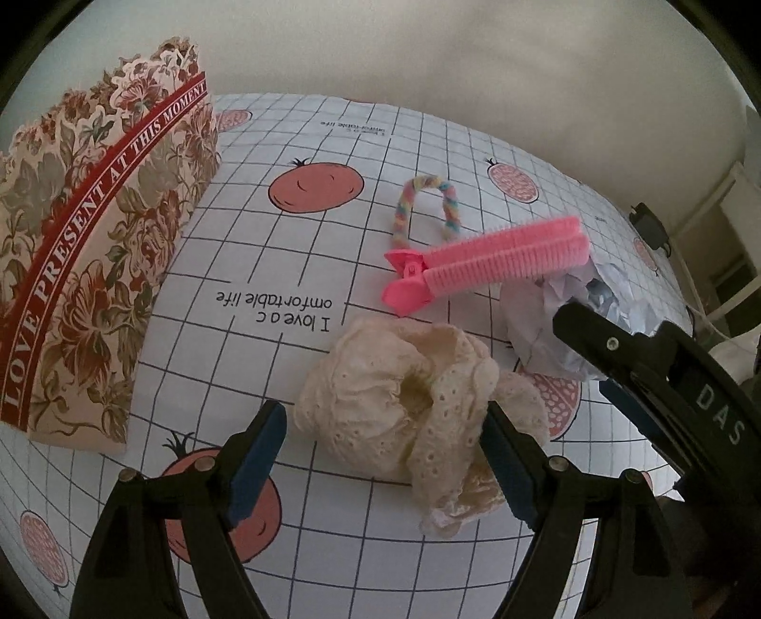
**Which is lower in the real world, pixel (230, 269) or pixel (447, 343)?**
Pixel (230, 269)

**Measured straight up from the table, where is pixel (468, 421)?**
5 cm

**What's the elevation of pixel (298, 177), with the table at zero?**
0 cm

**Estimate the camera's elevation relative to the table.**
14 cm

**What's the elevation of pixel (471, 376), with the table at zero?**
5 cm

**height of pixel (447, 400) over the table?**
5 cm

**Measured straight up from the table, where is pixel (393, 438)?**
4 cm

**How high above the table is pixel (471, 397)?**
5 cm

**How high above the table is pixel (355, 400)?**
3 cm

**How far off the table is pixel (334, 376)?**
3 cm

